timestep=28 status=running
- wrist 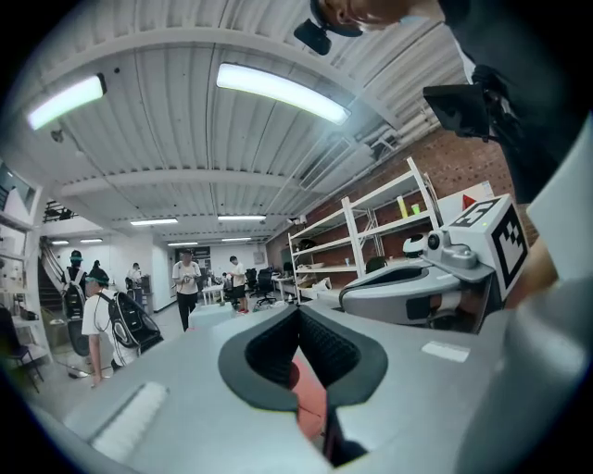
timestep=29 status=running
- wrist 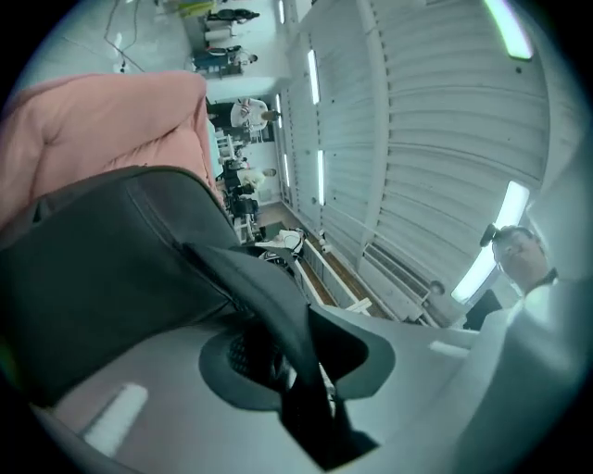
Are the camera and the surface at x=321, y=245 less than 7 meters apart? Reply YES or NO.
YES.
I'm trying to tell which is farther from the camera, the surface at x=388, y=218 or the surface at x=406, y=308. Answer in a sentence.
My answer is the surface at x=388, y=218.
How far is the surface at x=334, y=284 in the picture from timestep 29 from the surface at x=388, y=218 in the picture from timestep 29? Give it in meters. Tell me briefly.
About 1.42 meters apart.
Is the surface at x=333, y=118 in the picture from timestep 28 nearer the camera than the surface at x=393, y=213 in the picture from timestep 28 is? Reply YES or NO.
YES.
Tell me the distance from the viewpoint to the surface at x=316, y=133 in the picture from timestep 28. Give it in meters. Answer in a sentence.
I'd estimate 1.74 meters.
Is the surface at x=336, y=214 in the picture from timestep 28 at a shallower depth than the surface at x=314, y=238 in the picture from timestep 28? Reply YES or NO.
YES.
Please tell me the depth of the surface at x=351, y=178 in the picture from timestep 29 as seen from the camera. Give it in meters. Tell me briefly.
Roughly 2.61 meters.
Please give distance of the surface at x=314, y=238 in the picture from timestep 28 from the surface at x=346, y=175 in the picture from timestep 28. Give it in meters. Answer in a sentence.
It comes to 1.85 meters.
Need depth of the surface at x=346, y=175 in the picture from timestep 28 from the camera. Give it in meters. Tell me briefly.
2.31 meters from the camera.
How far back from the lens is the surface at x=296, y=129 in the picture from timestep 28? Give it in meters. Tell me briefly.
Somewhere near 1.63 meters.
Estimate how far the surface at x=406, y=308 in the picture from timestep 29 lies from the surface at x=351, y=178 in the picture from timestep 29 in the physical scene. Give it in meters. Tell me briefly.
Around 2.51 meters, point to point.
